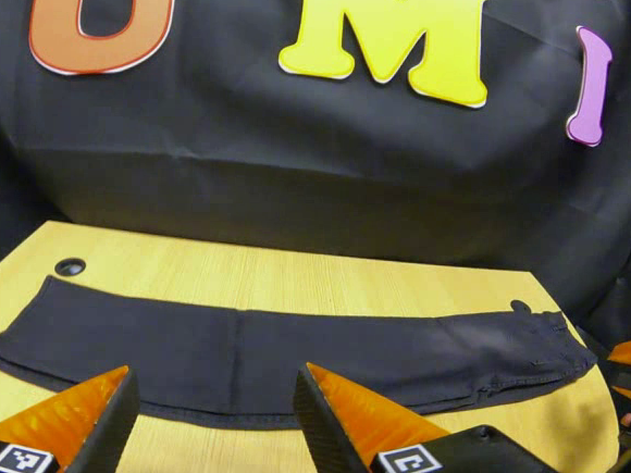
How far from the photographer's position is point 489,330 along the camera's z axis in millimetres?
510

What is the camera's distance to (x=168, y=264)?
0.545 meters

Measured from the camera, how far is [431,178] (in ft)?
1.953

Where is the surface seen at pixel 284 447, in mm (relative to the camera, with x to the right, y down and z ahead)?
(-16, 244, 296)

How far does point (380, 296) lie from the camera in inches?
22.91

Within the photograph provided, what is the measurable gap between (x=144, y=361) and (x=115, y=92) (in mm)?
478

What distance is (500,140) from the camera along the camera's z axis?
56.9 centimetres

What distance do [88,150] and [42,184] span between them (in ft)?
0.498

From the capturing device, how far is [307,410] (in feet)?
0.421

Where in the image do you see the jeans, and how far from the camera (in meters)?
[282, 358], 0.408 meters

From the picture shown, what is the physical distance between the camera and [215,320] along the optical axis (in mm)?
444

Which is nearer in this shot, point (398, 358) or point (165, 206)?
point (398, 358)

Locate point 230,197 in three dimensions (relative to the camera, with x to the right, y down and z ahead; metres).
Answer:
(-0.145, -0.077, 0.581)

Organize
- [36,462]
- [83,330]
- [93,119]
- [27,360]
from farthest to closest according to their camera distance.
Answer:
[93,119], [83,330], [27,360], [36,462]

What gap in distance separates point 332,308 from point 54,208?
0.601 meters

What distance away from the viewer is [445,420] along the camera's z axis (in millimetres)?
365

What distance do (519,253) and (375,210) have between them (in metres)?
0.402
